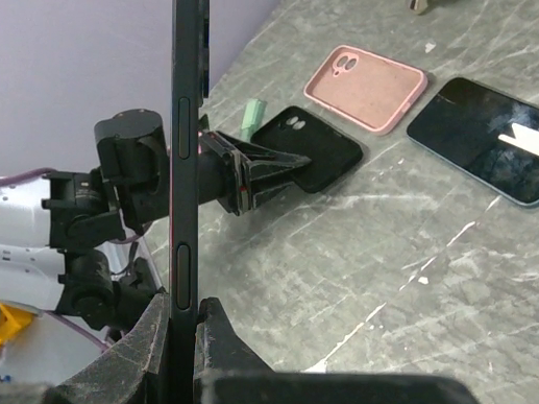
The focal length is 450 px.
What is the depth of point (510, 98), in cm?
38.3
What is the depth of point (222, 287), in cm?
56.4
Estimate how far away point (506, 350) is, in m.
0.326
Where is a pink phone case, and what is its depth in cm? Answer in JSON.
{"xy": [365, 86], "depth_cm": 51.4}
